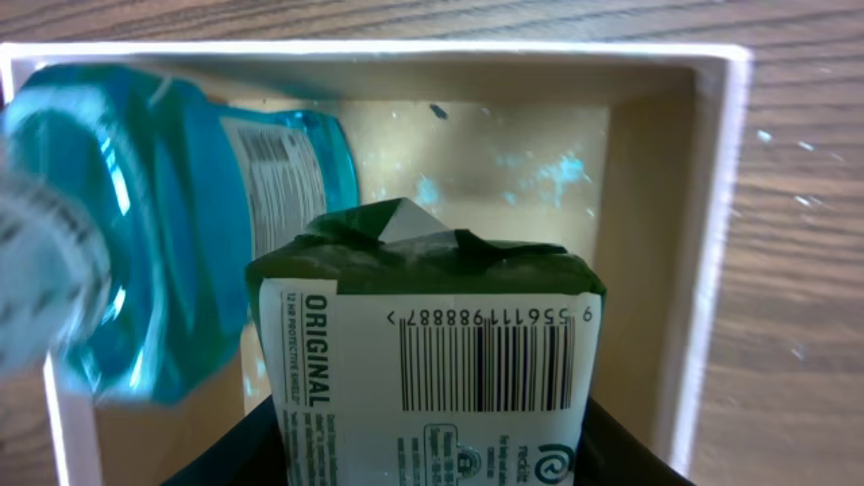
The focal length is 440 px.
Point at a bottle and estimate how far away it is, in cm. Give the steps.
Location: (199, 180)
Opposite edges: (159, 76), (228, 358)
Span in the image = sqrt((228 - 159)^2 + (358 - 76)^2) = 290 px
Real span: about 7.0 cm
Distance from the camera = focal length * real span / span in the image = 440 * 7.0 / 290 = 10.6 cm
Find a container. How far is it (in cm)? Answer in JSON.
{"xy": [556, 142], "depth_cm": 19.8}
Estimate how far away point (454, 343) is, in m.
0.061
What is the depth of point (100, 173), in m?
0.083
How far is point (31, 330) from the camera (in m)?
0.073
